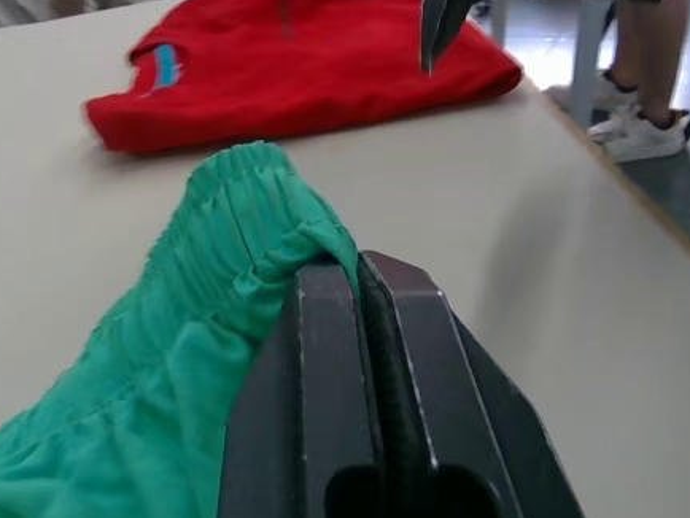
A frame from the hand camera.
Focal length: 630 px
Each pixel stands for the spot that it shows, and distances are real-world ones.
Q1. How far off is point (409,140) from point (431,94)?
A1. My estimate is 37 millimeters.

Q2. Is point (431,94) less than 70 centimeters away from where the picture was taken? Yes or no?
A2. yes

